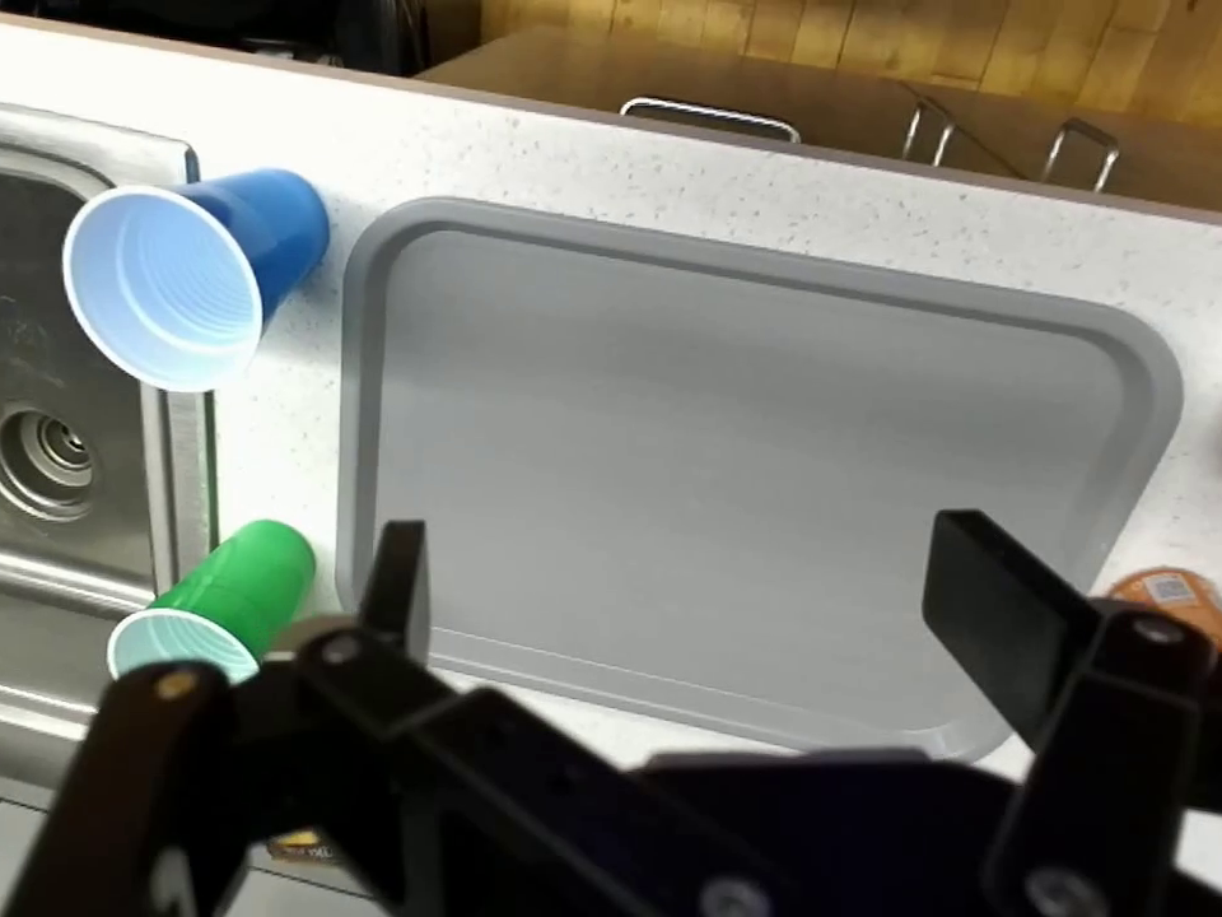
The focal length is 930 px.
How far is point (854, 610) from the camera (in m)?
0.539
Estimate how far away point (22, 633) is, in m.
0.797
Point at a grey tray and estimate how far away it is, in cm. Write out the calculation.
Location: (674, 418)
Edge pixels: (343, 426), (1107, 552)
Size in the image = √((1107 − 343)² + (552 − 426)²) = 774 px
Physical size ≈ 41.5 cm
Depth = focal length × physical size ÷ size in the image = 930 × 41.5 ÷ 774 = 49.9 cm
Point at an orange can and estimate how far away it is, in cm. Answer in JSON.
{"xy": [1165, 587], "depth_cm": 47.9}
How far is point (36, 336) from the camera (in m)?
0.709
